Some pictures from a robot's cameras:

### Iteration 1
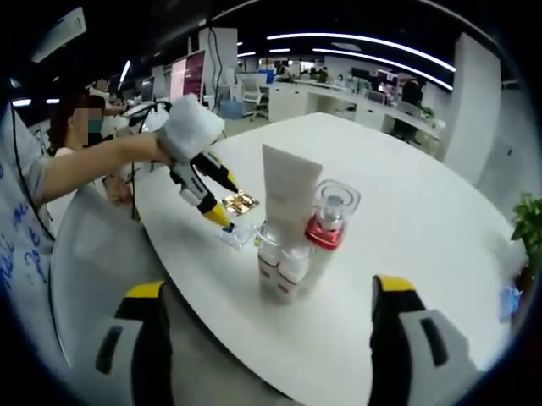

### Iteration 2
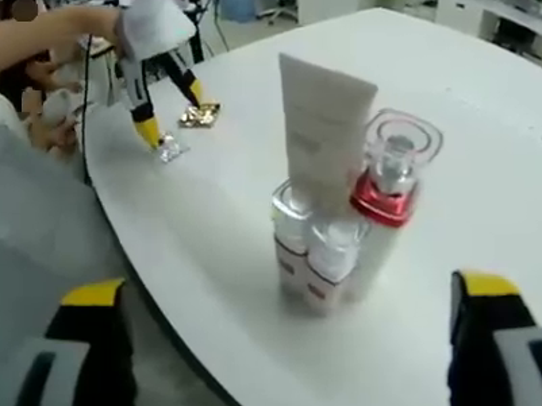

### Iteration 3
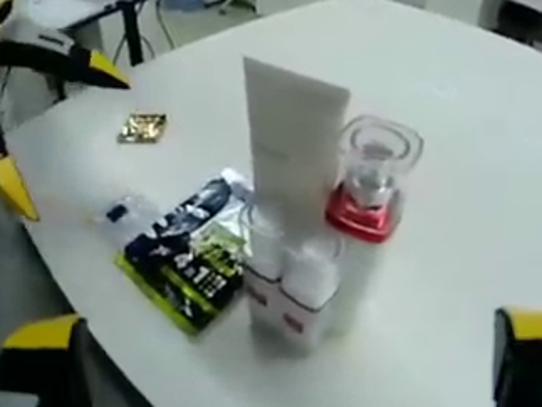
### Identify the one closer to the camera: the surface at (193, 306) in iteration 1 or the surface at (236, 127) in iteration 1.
The surface at (193, 306) in iteration 1 is closer to the camera.


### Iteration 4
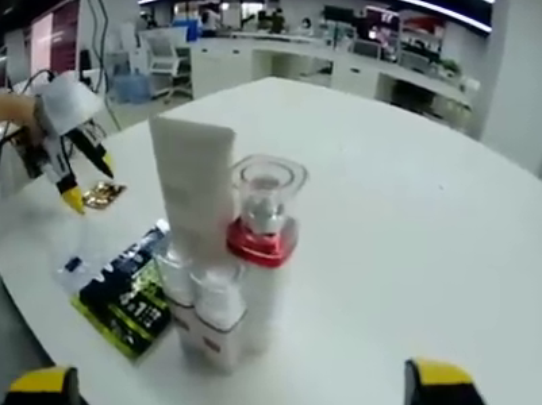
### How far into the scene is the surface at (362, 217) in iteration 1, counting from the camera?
That's 34.3 cm.

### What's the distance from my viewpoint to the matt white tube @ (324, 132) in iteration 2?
14.7 cm from the camera.

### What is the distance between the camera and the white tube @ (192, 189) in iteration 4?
About 16.1 cm.

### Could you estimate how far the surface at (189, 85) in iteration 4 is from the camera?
Around 320.6 cm.

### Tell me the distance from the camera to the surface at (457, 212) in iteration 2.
It's about 27.9 cm away.

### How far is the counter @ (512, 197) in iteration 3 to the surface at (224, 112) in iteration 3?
Just about 39.6 cm.

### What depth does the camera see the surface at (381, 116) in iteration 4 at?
Roughly 82.5 cm from the viewpoint.

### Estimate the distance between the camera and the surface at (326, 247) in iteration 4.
34.0 cm or so.

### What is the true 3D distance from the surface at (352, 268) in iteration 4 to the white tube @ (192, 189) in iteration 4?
I get 22.4 cm.

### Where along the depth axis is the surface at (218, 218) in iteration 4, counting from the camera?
The camera is 16.1 cm from the surface at (218, 218) in iteration 4.

